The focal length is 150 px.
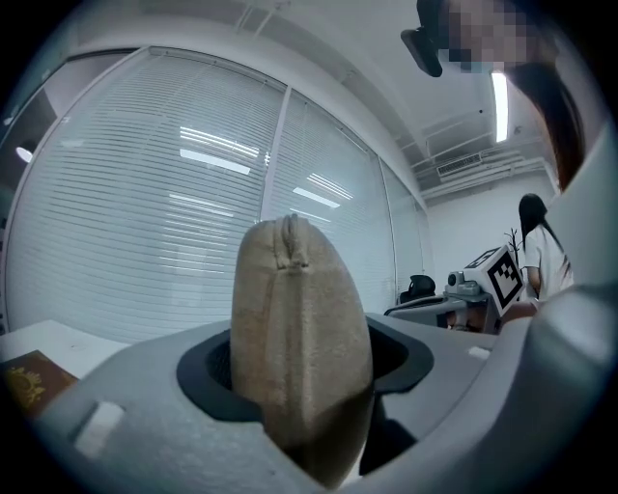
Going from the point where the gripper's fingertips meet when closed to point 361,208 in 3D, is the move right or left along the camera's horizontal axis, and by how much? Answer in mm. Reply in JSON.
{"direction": "right", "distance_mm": 373}

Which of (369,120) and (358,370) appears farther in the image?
(369,120)

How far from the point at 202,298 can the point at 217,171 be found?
0.448 m

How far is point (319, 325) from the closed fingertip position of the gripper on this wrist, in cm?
5.0

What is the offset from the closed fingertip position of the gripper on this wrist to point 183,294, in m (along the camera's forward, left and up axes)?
(0.237, 0.378, -0.095)

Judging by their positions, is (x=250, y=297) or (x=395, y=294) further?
(x=395, y=294)

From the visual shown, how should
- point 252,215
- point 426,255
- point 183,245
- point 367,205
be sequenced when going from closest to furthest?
1. point 183,245
2. point 252,215
3. point 367,205
4. point 426,255

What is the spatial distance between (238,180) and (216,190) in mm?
94

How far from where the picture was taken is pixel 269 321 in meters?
0.064

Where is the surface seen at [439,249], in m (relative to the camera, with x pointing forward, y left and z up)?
(2.201, -2.489, -0.078)

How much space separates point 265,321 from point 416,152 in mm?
3370

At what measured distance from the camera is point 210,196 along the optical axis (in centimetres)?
43.4

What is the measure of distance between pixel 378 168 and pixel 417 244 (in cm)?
118.8

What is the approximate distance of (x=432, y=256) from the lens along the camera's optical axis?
2274 millimetres

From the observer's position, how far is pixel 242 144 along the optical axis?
0.528 meters

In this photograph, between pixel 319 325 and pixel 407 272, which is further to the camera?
pixel 407 272

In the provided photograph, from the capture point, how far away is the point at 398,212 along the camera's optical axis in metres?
1.432

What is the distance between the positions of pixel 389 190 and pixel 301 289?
66.78 inches

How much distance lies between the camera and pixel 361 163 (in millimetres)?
1122

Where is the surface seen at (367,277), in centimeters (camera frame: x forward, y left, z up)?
(91.5, -39.5, -21.3)

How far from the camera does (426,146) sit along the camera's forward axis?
1.867m

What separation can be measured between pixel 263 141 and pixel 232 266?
0.580 metres

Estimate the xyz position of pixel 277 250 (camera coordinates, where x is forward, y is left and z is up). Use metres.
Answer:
(0.075, 0.016, -0.003)

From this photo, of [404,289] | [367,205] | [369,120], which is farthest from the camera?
[369,120]

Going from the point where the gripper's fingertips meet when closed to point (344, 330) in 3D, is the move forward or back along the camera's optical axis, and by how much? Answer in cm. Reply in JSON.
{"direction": "back", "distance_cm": 4.6}

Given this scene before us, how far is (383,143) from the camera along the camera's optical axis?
5.152 ft

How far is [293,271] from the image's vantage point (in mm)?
70
